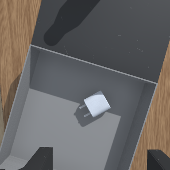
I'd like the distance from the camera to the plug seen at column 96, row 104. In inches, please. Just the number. 13.1
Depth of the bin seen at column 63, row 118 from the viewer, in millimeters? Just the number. 360
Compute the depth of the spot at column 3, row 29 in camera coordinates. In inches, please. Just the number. 14.1
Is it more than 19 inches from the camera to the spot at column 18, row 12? No
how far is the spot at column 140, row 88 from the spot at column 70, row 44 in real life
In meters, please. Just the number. 0.172
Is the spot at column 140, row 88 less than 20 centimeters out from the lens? No
